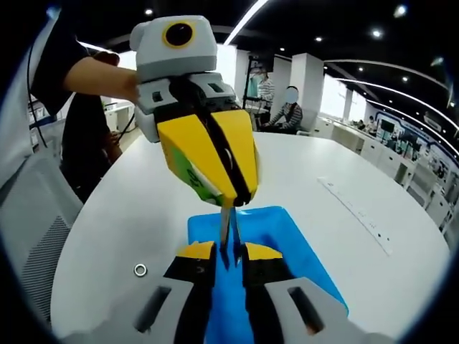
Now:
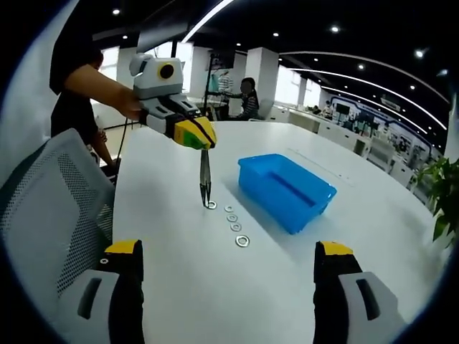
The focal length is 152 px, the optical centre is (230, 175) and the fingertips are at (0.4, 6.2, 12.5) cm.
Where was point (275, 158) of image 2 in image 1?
[274, 214]
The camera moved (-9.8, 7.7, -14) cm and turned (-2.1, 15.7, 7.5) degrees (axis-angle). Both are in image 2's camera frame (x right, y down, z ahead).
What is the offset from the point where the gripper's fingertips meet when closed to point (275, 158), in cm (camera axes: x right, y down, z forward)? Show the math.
Same point in image 1: (274, 214)
Lens distortion: small
Without the rotation = (274, 214) rotated by (2.1, -15.7, -7.5) degrees = (235, 203)
Parallax in y = 203 - 158 = 45 px
Pixels from centre = 203 - 175 = 28 px
Depth = (focal length × move down - pixels from centre × move ahead) / parallax = (152 × 7.7 - 28 × (-14)) / 45 = (1170.4 - (-392)) / 45 = 1562.4 / 45 = 34.7 cm
Right of the camera ≈ 10.6 cm
Down from the camera ≈ -4.0 cm
Offset = (right, down, depth) - fingertips = (10.6, -4.0, 34.7) - (0.4, 6.2, 12.5) = (10.2, -10.2, 22.2) cm
Between the fingers? no
